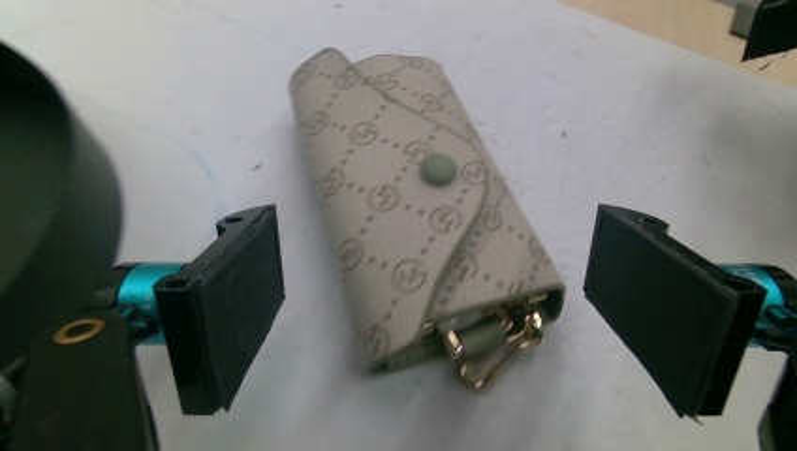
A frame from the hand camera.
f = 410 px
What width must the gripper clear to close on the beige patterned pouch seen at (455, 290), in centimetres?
5.6 cm or so.
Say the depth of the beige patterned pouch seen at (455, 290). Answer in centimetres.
Around 10.3 cm.
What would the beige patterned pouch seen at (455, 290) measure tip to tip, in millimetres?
I'd guess 115 mm.
